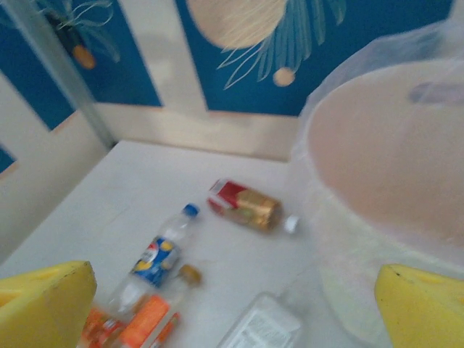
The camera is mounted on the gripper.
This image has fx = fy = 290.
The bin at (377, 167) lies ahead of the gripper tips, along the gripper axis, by 30.6 cm.
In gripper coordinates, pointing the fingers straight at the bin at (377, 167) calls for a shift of 20.9 cm right and 10.4 cm down.
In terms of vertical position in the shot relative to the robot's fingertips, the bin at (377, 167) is further up.
